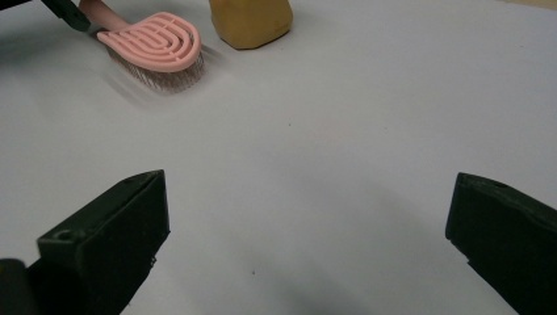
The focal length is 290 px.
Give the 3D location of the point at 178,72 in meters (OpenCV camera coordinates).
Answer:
(-0.093, -0.079, 0.265)

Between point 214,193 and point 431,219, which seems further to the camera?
point 214,193

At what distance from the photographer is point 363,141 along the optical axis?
0.649 feet

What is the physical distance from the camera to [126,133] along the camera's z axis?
0.233 m

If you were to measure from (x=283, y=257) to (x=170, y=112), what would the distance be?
0.161 metres

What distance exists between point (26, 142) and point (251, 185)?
20.7 centimetres

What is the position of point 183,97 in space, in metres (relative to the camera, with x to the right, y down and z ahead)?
(-0.085, -0.053, 0.254)

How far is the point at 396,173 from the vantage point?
17.7cm

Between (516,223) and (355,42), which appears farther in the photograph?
(355,42)

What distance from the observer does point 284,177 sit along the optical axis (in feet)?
0.608

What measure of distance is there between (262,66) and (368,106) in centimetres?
11.1

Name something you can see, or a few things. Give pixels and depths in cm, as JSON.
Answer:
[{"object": "brush", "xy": [154, 42], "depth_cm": 25.9}]

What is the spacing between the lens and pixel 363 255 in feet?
0.484

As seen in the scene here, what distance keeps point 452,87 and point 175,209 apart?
0.736 ft

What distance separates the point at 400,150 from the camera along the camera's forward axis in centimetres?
18.9

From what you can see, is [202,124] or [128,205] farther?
[202,124]

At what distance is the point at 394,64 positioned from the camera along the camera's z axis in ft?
0.822

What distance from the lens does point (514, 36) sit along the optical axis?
0.260m
